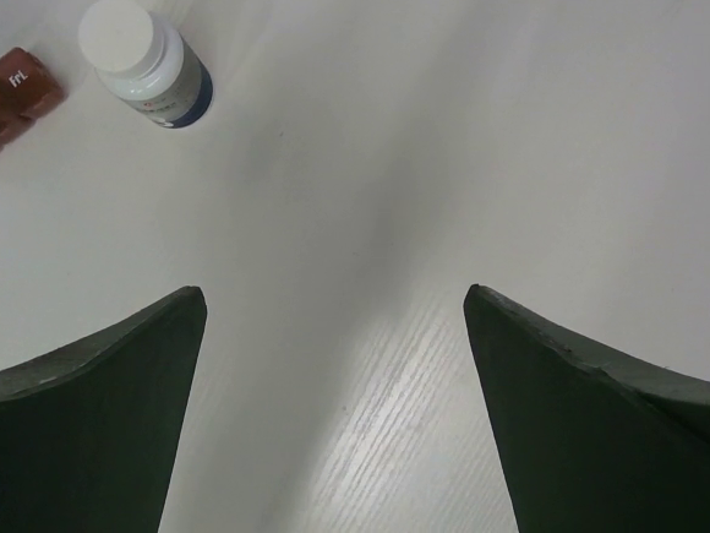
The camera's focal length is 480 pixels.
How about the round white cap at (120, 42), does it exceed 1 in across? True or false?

true

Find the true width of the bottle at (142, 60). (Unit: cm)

4.7 cm

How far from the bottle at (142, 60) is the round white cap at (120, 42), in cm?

1.4 cm

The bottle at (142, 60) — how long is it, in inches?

3.4 in

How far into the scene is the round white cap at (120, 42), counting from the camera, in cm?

23.6 cm

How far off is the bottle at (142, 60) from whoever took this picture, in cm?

23.6 cm

